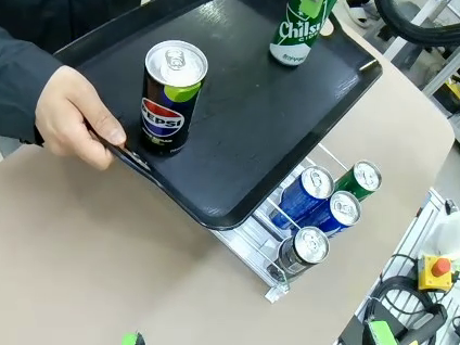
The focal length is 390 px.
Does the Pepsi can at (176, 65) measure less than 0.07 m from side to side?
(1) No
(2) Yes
2
